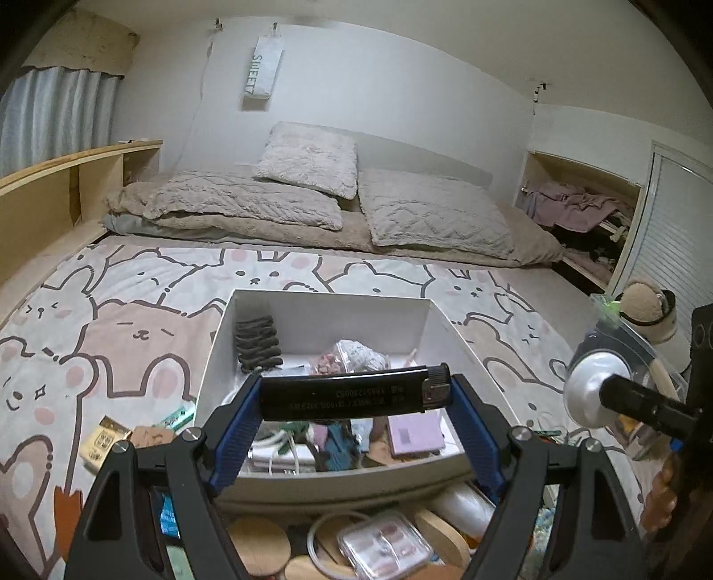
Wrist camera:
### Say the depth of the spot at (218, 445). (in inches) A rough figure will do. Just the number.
3

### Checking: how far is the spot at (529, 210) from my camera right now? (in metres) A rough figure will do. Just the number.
1.30

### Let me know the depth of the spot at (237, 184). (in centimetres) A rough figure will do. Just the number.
79

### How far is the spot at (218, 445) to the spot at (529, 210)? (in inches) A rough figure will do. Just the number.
69

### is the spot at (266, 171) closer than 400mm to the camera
nope

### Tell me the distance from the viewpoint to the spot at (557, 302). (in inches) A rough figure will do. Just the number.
33

